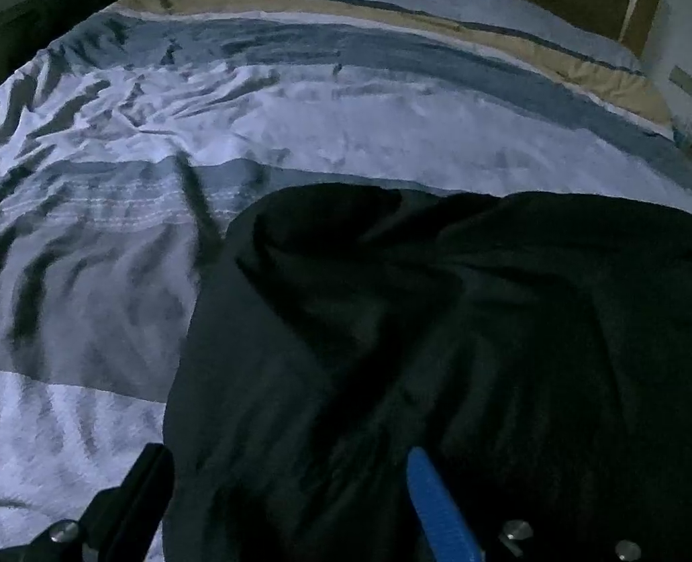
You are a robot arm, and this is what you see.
how far the spot at (384, 1) from the spot at (104, 256)
[centimetres] No need to be exact. ~106 cm
Tell me how far into the scene the striped bedcover at (28, 262) sits, measured from the camera. [centimetres] No need to be exact. ~28 cm
